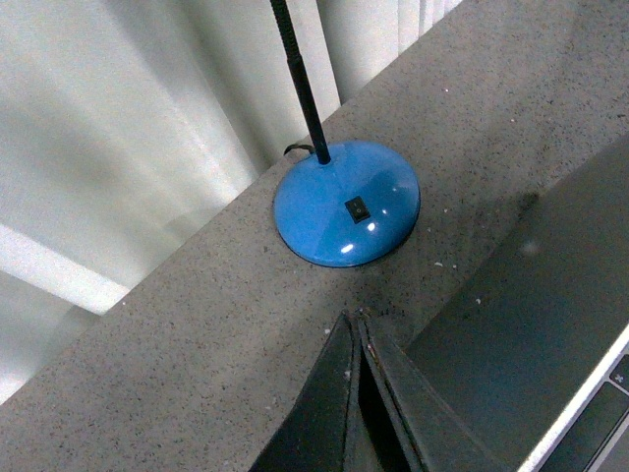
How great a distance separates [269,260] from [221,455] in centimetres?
16.4

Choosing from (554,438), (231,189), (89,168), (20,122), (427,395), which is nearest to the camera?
(427,395)

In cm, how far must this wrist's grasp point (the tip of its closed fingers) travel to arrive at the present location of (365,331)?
1.4

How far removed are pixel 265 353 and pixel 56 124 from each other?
0.769 feet

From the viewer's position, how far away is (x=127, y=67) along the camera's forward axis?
0.274 metres

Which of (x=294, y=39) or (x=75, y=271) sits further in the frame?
(x=75, y=271)

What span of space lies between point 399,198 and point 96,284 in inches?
11.09

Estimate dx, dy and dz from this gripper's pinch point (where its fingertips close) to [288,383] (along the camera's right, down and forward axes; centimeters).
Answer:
(-2.9, 8.9, 20.3)

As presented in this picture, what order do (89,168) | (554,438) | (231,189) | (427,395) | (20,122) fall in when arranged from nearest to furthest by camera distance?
(427,395) → (554,438) → (20,122) → (89,168) → (231,189)

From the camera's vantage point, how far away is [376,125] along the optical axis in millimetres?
417

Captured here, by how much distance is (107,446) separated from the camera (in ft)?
1.037

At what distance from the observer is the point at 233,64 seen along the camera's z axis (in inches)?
14.29

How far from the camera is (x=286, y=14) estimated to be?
25.7 cm

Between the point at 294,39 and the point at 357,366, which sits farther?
the point at 294,39

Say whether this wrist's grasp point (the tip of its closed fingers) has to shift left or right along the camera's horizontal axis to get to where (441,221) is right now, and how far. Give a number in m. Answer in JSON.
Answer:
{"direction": "right", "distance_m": 0.103}

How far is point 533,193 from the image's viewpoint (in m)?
0.335

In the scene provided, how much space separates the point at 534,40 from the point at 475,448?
496 millimetres

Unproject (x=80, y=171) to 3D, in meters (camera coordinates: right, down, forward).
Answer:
(-0.186, -0.056, 0.309)

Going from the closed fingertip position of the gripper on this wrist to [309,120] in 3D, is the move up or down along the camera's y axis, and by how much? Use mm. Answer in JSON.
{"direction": "up", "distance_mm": 122}

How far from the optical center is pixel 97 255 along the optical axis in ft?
1.111

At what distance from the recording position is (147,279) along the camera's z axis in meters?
0.389

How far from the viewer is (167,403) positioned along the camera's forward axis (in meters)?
0.321

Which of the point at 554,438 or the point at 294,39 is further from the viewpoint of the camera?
the point at 294,39

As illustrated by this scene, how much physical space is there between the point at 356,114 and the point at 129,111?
234 mm

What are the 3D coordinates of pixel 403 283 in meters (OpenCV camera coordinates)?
(0.074, 0.034, 0.324)

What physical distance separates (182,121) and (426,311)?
0.250 metres

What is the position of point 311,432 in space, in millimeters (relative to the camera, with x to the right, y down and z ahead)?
(0, 30, 62)
